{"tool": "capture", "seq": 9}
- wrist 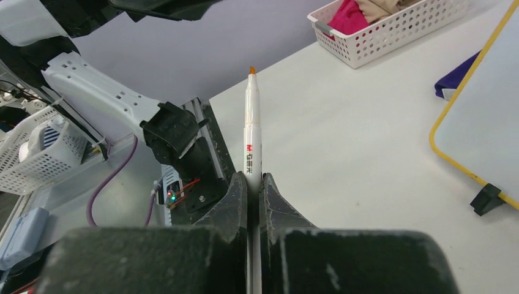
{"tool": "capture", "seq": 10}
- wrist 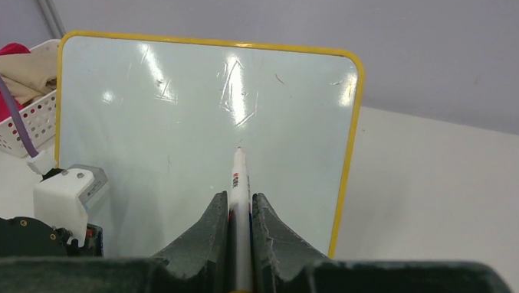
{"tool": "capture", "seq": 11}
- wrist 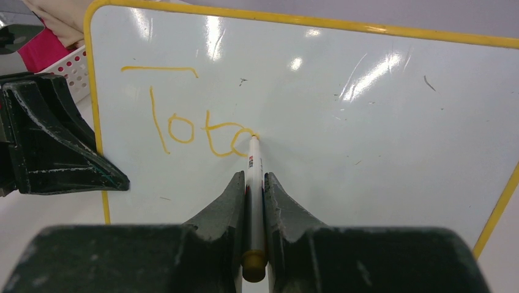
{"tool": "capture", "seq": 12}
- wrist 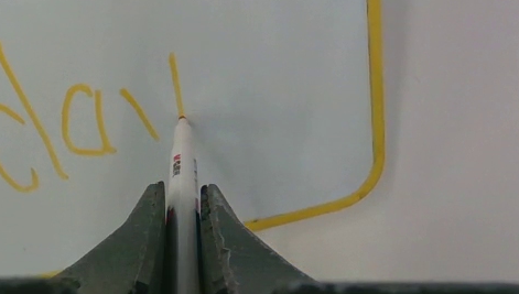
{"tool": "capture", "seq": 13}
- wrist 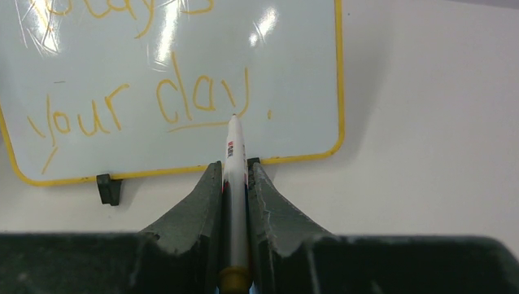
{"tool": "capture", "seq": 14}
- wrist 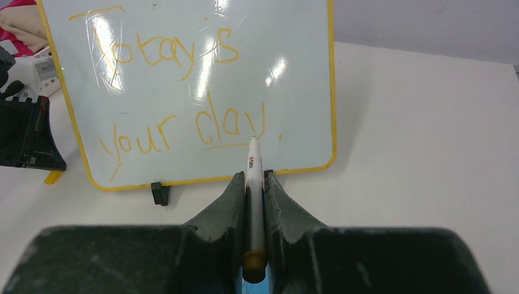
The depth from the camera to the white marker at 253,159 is 17.1 cm.
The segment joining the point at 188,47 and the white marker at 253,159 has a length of 21.9 cm.
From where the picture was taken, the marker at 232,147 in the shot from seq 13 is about 17.0 cm away.
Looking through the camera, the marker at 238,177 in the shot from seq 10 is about 16.7 cm away.
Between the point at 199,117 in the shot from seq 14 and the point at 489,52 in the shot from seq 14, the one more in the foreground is the point at 199,117 in the shot from seq 14.
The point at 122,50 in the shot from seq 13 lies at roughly 32.6 cm from the camera.
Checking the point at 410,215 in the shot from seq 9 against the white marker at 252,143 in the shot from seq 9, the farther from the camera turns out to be the point at 410,215 in the shot from seq 9.
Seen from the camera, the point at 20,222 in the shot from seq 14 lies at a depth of 38.0 cm.
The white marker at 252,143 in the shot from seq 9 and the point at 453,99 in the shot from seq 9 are 31.4 cm apart.
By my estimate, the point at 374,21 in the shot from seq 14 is 57.5 cm from the camera.
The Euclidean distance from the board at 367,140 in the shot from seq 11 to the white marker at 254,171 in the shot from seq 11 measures 10.3 cm.
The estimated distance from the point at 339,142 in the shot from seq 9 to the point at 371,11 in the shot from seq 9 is 32.3 cm.
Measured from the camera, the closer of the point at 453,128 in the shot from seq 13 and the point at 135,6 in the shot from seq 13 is the point at 135,6 in the shot from seq 13.
